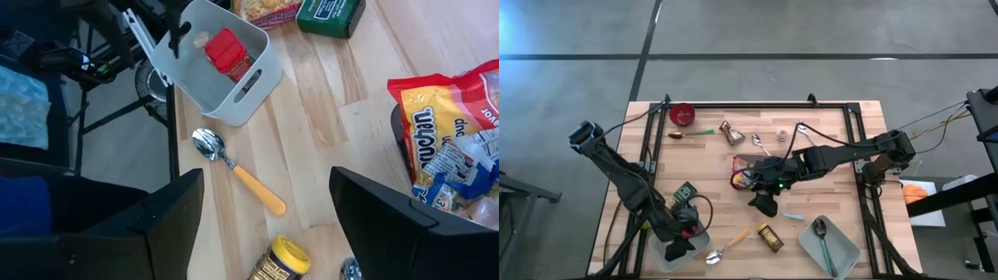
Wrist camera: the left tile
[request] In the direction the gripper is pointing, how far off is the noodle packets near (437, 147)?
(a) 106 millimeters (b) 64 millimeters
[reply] (a) 106 millimeters
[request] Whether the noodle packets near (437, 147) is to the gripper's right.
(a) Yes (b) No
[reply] (a) Yes
